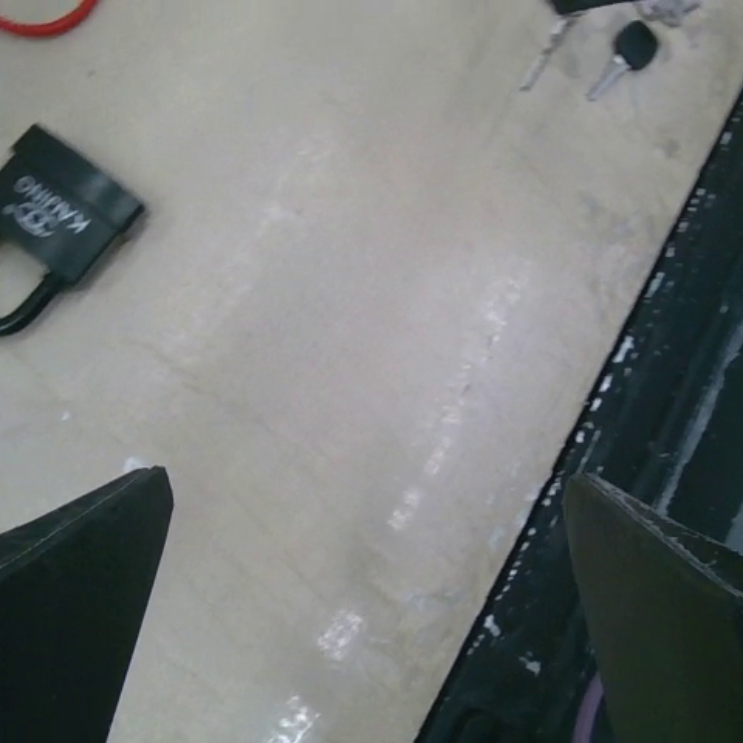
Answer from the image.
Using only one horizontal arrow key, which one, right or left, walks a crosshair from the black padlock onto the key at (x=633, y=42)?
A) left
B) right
B)
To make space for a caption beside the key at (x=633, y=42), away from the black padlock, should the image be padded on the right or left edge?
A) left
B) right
B)
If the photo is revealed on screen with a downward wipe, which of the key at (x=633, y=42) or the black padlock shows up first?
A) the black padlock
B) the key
B)
